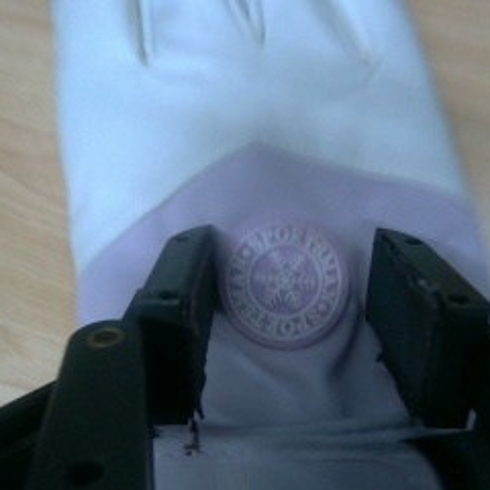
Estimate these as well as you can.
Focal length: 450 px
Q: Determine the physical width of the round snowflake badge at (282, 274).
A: Somewhere near 28 mm.
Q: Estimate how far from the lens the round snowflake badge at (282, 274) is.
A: Somewhere near 103 mm.
